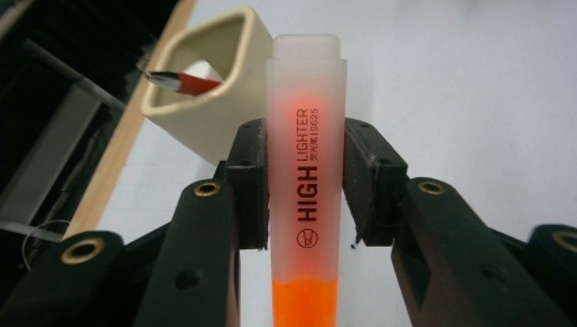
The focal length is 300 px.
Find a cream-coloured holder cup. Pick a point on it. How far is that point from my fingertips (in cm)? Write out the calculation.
Where the fingertips would meet: at (301, 151), depth ≈ 10.8 cm
Cream-coloured holder cup: at (229, 41), depth ≈ 22.0 cm
Ahead = object depth - fingertip depth = 22.0 - 10.8 = 11.2 cm
Right of the fingertips ≈ -4.9 cm
Down from the fingertips ≈ -8.7 cm
Straight-line distance = sqrt(ahead^2 + right^2 + down^2) = sqrt(11.2^2 + (-4.9)^2 + (-8.7)^2) = 15.0 cm
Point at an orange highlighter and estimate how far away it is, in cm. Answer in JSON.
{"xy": [305, 66], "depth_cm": 8.3}
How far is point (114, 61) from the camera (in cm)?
193.9
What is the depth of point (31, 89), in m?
1.360
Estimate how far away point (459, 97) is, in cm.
21.7
